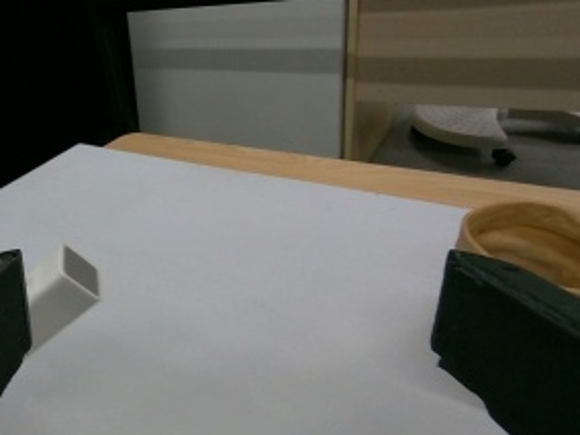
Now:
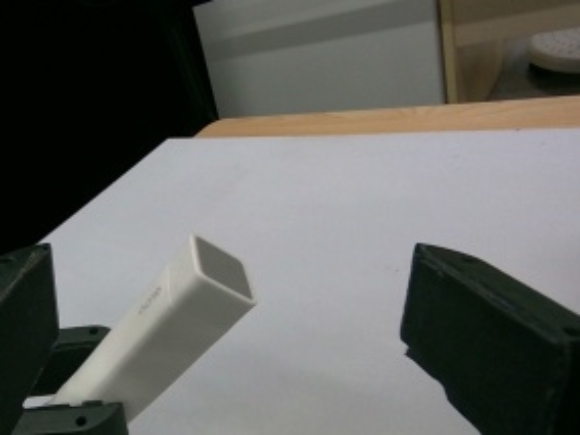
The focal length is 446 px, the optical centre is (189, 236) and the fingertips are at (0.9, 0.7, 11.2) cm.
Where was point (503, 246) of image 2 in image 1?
[343, 293]
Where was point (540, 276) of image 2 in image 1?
[366, 324]
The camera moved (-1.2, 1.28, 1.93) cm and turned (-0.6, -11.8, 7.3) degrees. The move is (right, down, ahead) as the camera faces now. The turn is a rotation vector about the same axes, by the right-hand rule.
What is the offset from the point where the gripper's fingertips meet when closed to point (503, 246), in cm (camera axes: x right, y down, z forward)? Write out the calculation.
Match in image 1: (343, 293)
Lens distortion: small
With the camera's turn undone = (343, 293) rotated by (0.6, 11.8, -7.3) degrees = (462, 266)
Parallax in x = 462 - 503 = -41 px
Pixels from centre = 462 - 189 = 273 px
Depth = (focal length × move right - pixels from centre × move ahead) / parallax = (446 × (-1.2) - 273 × 1.93) / (-41) = (-535.2 - 526.89) / (-41) = -1062.09 / (-41) = 25.9 cm
Right of the camera ≈ 18.5 cm
Down from the camera ≈ 0.6 cm
Offset = (right, down, depth) - fingertips = (18.5, 0.6, 25.9) - (0.9, 0.7, 11.2) = (17.6, -0.1, 14.7) cm
Would closing now pinch that exact spot? no
